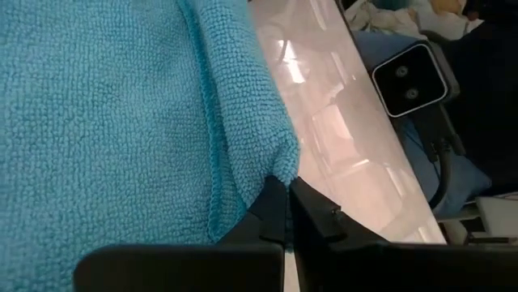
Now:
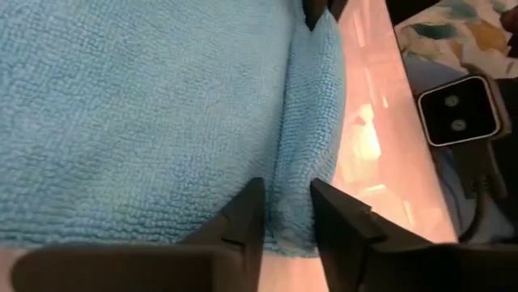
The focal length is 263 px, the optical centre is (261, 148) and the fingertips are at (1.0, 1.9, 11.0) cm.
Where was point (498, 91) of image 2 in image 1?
[442, 56]
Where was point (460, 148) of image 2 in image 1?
[417, 114]
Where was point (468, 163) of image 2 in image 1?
[426, 128]
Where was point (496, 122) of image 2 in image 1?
[444, 85]
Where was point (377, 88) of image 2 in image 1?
[334, 68]
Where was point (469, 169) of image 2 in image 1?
[429, 134]
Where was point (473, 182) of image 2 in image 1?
[434, 146]
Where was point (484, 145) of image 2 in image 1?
[438, 109]
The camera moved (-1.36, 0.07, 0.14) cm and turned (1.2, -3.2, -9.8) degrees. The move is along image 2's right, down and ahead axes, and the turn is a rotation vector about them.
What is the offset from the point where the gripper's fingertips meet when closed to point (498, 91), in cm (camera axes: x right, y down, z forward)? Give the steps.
In image 1: (442, 56)
Lens distortion: small
Corrected for the turn = (442, 56) rotated by (-1.2, 3.2, 9.8) degrees = (477, 93)
Parallax in x = 477 - 498 = -21 px
Pixels from centre = 477 - 261 = 216 px
Depth = (focal length * move right - pixels from centre * move ahead) / parallax = (263 * (-1.36) - 216 * 0.14) / (-21) = (-357.68 - 30.24) / (-21) = -387.92 / (-21) = 18.5 cm
Right of the camera ≈ 16.9 cm
Down from the camera ≈ -4.1 cm
From the fingertips = (right, down, depth) - fingertips = (16.9, -4.1, 18.5) - (1.0, 1.9, 11.0) = (15.9, -6.0, 7.5) cm
Between the fingers? no
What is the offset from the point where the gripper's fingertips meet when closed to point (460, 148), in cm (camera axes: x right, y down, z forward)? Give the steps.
In image 1: (417, 114)
Lens distortion: small
Corrected for the turn = (417, 114) rotated by (-1.2, 3.2, 9.8) degrees = (440, 148)
Parallax in x = 440 - 460 = -20 px
Pixels from centre = 440 - 261 = 179 px
Depth = (focal length * move right - pixels from centre * move ahead) / parallax = (263 * (-1.36) - 179 * 0.14) / (-20) = (-357.68 - 25.06) / (-20) = -382.74 / (-20) = 19.1 cm
Right of the camera ≈ 14.7 cm
Down from the camera ≈ -0.1 cm
From the fingertips = (right, down, depth) - fingertips = (14.7, -0.1, 19.1) - (1.0, 1.9, 11.0) = (13.7, -2.0, 8.1) cm
Between the fingers? no
